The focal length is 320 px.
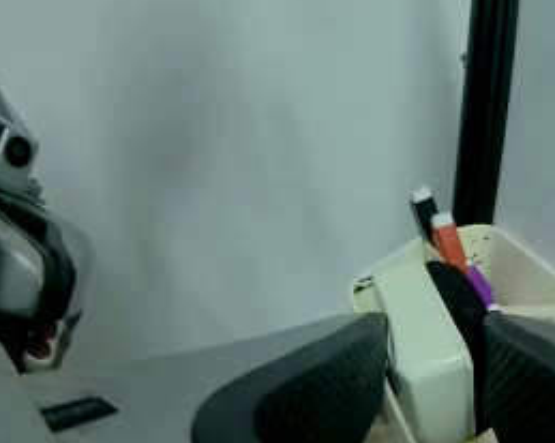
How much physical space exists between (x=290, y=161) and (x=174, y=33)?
1.031 ft

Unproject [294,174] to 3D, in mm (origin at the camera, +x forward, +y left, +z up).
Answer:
(665, -31, 92)

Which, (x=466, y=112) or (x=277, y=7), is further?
(x=277, y=7)

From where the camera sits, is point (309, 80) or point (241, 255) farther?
point (241, 255)

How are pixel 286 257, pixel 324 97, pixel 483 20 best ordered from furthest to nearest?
pixel 286 257, pixel 324 97, pixel 483 20

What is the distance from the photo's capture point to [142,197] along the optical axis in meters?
0.677

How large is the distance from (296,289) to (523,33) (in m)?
0.716

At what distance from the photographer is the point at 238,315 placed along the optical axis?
2.640ft

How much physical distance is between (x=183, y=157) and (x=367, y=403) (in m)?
0.607

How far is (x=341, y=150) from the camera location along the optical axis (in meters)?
0.647

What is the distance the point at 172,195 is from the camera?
0.677 m

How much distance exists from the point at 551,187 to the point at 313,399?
14.6 centimetres

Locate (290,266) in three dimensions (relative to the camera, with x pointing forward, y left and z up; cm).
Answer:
(75.5, -2.6, -9.8)

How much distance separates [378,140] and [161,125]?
41.6cm

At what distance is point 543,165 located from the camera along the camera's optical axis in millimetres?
127

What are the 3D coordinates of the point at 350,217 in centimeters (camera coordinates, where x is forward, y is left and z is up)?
(71.2, -15.4, 0.7)

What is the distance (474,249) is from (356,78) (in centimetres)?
49.5

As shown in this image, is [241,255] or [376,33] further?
[241,255]

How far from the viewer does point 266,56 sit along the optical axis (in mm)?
569

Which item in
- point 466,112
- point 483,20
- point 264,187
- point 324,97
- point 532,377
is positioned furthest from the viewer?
point 264,187

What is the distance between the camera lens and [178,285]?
760 millimetres

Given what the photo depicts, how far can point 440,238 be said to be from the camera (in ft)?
0.552

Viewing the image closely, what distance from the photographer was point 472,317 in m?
0.094
